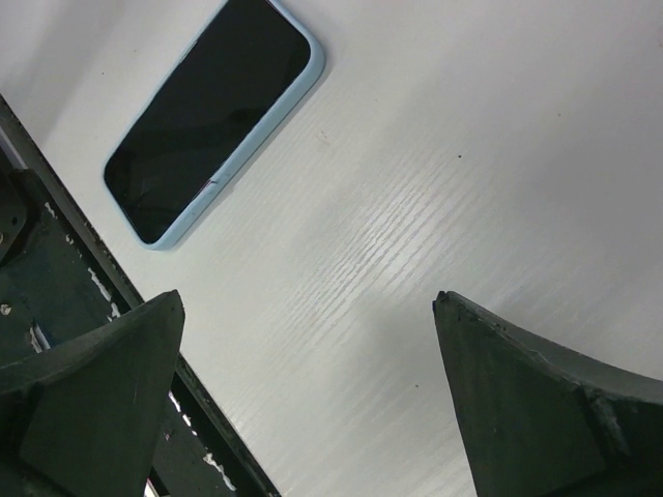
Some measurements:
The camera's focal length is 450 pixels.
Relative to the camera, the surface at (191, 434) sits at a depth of 24.4 centimeters.
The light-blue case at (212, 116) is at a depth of 24.2 centimeters.
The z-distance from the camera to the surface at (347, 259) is 21.5 centimeters.
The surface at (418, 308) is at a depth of 20.0 centimeters.
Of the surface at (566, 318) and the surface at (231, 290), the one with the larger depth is the surface at (231, 290).
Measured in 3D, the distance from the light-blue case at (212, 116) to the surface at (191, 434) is 17.6 centimeters.
